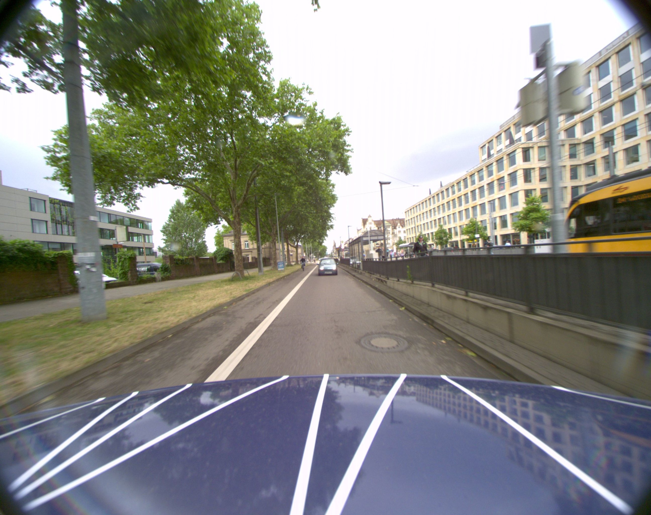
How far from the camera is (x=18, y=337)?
18.3 feet

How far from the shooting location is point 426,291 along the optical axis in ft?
20.7

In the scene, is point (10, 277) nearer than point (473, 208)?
Yes

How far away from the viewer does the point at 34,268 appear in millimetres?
12290

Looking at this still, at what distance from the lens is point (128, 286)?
58.5 ft

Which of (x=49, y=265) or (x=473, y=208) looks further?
(x=473, y=208)

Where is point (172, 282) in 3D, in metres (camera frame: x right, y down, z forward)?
(-14.25, 2.03, 21.09)

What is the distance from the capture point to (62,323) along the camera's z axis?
6755 millimetres

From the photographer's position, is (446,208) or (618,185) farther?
(446,208)

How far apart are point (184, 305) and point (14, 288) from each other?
10687 millimetres

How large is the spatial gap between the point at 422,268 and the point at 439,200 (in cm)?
7370

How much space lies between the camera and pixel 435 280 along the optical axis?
18.7 ft

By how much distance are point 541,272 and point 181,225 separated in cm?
5343

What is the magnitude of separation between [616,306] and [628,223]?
1095cm

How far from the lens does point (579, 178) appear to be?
134 ft

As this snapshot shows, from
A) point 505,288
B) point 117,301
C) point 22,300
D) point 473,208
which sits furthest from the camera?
point 473,208

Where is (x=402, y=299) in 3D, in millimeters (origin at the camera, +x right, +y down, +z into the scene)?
(2520, 1318, 7610)

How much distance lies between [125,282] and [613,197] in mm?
27993

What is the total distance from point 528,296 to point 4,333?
1173 centimetres

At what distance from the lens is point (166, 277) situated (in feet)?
72.3

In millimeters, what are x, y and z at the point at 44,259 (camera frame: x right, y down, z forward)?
(-15501, -57, 12555)

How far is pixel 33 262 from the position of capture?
12.2 m

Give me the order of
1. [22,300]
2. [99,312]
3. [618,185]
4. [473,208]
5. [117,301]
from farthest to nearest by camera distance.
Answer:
[473,208], [22,300], [117,301], [618,185], [99,312]
